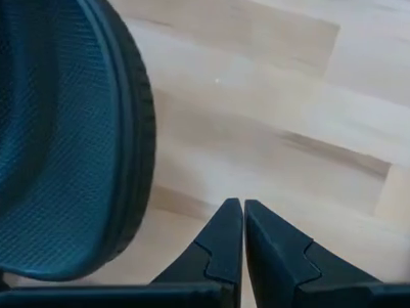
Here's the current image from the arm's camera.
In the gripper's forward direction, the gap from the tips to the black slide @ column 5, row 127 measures 0.8 cm.
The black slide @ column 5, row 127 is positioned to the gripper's left.
